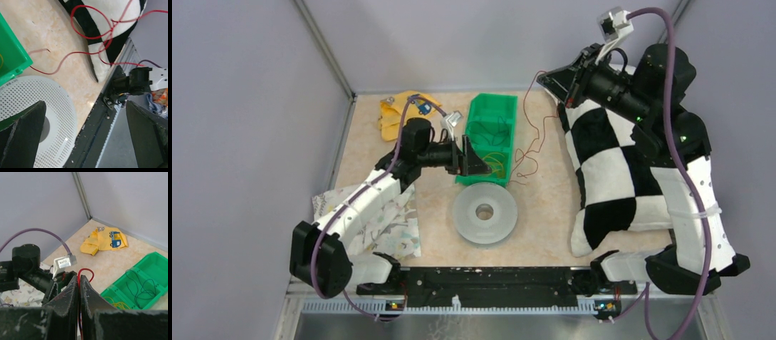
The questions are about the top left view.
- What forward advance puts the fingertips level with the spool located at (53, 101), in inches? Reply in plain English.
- The along-axis distance from the fingertips to the spool located at (53, 101) works out to 3.6 in.
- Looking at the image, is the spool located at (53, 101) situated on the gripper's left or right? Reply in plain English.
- The side of the gripper that the spool located at (53, 101) is on is the left.
